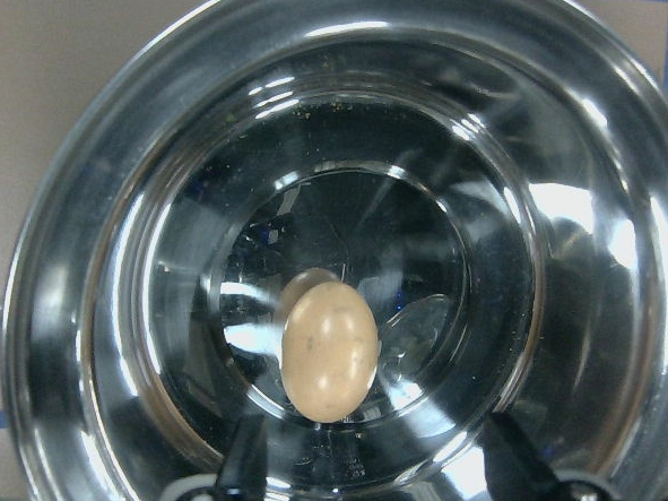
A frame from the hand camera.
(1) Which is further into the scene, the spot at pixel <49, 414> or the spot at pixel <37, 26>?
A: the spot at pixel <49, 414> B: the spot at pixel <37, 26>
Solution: B
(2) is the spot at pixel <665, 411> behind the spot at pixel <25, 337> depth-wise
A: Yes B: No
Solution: A
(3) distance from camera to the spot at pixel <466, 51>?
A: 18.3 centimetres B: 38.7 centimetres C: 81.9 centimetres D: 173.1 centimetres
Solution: A
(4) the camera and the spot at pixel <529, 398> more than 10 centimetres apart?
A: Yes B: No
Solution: A
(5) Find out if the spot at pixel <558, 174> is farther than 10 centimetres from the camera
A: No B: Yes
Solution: B
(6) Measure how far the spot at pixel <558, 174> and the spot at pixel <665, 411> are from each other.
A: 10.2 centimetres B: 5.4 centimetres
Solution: A
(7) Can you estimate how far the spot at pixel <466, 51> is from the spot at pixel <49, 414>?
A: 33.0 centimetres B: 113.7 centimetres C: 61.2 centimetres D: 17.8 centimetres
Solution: D
